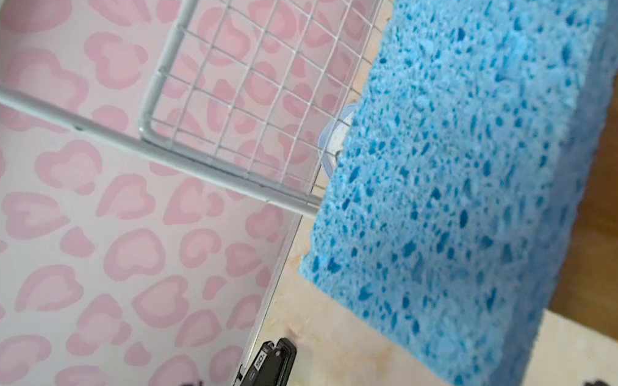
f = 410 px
<question>For my depth test, please say which of the point at (204, 271) and the point at (603, 68) is the farther object. Tell me briefly.</question>
<answer>The point at (204, 271).</answer>
<question>I'd like the distance from the camera to the point at (280, 23). Tell me briefly.</question>
<answer>Maybe 0.625 m.</answer>
<question>Please tell me the depth of the point at (460, 378) as seen from the camera. Answer in a sentence.</question>
<answer>The point at (460, 378) sits about 0.084 m away.</answer>
<question>How far does the camera sit from the point at (481, 186)? Tell me briefly.</question>
<answer>Roughly 0.091 m from the viewpoint.</answer>
<question>how much further is the point at (151, 49) than the point at (515, 338) from the cam
Answer in a sentence.</question>
<answer>The point at (151, 49) sits 0.477 m further back.</answer>
<question>Give an estimate of the distance between the point at (151, 49) and the point at (460, 378). Tell me briefly.</question>
<answer>roughly 0.562 m</answer>
